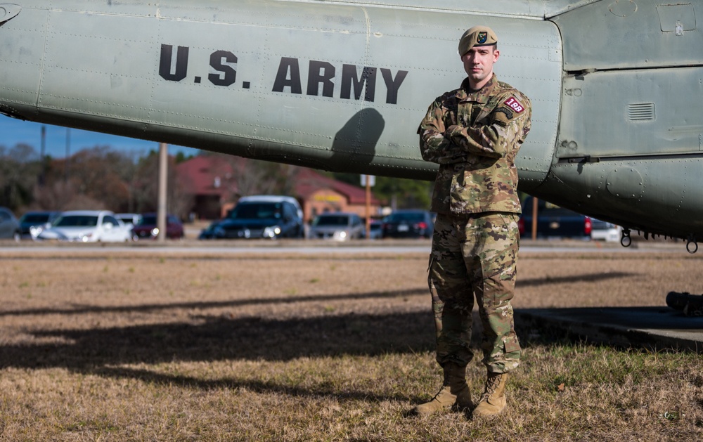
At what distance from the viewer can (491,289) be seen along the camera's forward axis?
395 centimetres

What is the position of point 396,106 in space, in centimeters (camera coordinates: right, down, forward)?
(35, -88, 513)

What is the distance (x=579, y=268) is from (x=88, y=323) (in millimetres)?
10211

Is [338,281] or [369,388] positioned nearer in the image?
[369,388]

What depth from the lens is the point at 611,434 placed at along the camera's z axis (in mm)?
3707

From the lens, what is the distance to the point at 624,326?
546 cm

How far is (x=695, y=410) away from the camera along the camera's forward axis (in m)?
3.90

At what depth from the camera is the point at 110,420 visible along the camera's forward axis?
4379mm

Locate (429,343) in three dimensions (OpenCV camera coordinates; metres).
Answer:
(0.75, 1.17, 6.44)

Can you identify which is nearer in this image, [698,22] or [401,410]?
[401,410]

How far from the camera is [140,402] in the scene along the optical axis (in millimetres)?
4762

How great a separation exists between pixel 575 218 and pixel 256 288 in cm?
1727

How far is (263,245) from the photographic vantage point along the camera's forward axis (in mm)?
20328

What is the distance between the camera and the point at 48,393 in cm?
510

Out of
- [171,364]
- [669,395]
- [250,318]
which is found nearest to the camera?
[669,395]

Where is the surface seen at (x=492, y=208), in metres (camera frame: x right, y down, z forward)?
(0.83, -0.07, 3.95)

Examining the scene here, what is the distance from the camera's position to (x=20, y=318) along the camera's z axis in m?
8.88

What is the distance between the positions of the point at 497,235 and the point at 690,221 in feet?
7.37

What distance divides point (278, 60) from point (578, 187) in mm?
2529

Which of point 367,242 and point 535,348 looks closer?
point 535,348

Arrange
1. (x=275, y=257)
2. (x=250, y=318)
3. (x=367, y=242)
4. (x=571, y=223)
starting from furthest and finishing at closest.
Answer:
(x=571, y=223), (x=367, y=242), (x=275, y=257), (x=250, y=318)

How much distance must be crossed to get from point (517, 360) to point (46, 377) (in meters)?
3.85

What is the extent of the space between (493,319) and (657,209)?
83.8 inches
